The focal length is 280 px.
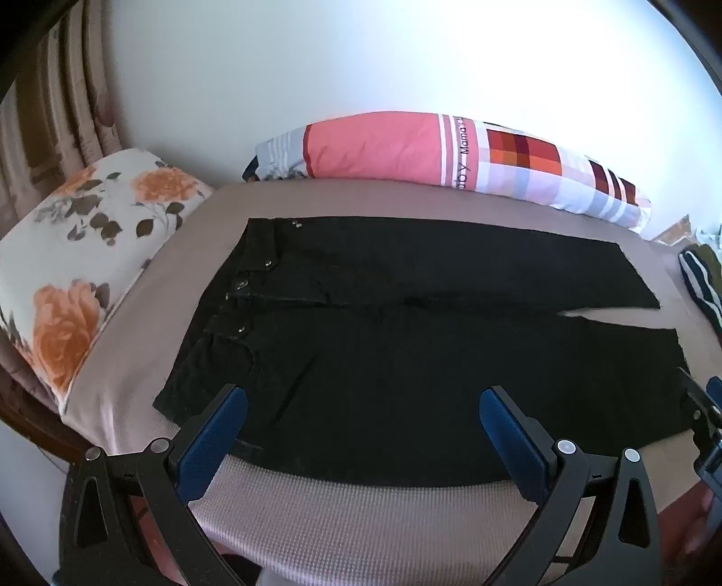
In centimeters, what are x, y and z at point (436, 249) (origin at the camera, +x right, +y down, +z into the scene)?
(10.4, -7.6, 37.7)

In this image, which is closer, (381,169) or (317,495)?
(317,495)

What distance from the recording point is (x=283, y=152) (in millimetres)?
556

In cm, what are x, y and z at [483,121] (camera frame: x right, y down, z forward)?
(25.9, -38.9, 46.0)

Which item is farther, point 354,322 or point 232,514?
point 354,322

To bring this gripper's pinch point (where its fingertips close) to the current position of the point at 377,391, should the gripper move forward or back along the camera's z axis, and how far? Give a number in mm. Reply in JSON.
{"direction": "forward", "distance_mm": 123}

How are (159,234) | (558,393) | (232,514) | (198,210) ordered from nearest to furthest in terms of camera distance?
(232,514) → (558,393) → (159,234) → (198,210)

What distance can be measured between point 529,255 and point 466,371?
24.5 centimetres

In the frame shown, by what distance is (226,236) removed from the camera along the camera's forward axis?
1.468 ft

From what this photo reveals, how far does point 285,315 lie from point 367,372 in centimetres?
11.6

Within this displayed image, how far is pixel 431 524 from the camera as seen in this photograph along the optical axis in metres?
0.17

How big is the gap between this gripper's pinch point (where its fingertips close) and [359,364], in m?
0.14

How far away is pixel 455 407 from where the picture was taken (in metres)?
0.24

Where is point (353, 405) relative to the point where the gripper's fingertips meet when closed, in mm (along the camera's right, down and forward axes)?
(-8, 59, 114)

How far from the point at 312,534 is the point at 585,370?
0.33 metres

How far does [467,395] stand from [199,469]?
0.24 meters

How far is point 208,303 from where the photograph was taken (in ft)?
1.07

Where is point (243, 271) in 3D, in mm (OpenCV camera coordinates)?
(-162, -44, 355)

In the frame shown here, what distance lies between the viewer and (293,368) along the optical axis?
0.884 ft

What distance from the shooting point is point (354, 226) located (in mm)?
425

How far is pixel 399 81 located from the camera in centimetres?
45.1

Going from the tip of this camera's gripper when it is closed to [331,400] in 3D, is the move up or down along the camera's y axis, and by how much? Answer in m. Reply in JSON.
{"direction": "down", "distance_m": 0.055}

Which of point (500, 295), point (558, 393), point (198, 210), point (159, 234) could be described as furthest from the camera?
point (198, 210)

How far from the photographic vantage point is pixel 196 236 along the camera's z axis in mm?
458

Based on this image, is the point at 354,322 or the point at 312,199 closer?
the point at 354,322

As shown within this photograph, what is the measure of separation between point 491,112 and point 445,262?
0.41 meters

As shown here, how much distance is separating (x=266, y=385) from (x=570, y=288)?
1.400 feet
